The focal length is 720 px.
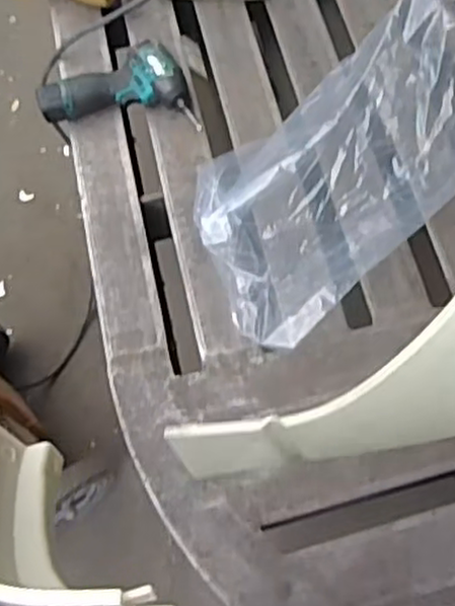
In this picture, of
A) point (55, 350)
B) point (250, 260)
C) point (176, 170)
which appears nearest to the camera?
point (250, 260)

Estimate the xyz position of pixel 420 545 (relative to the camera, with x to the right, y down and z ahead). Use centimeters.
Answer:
(21.9, 27.0, 83.2)

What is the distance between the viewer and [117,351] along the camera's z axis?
0.94 m

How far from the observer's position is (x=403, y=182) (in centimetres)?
98.9

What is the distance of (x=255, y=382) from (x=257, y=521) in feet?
0.53

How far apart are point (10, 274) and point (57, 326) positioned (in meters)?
0.17

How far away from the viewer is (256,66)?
1.08m

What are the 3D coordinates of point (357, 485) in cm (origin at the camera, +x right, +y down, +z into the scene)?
(15.5, 21.3, 87.0)

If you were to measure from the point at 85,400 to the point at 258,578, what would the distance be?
726mm

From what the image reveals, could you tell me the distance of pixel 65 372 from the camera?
4.928 ft

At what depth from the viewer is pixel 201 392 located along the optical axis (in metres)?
0.92

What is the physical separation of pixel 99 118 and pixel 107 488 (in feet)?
2.24

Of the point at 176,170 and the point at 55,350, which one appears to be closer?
the point at 176,170

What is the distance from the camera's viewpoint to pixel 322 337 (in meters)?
0.91

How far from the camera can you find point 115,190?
3.354 feet

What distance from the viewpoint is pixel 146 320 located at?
0.95 metres

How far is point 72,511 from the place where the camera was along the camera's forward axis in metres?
1.32

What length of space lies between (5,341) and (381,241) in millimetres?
851

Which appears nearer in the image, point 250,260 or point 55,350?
point 250,260

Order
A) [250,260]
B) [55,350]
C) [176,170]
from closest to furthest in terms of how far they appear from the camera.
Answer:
1. [250,260]
2. [176,170]
3. [55,350]

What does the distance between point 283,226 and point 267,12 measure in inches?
16.72

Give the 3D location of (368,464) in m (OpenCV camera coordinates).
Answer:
(0.169, 0.188, 0.869)
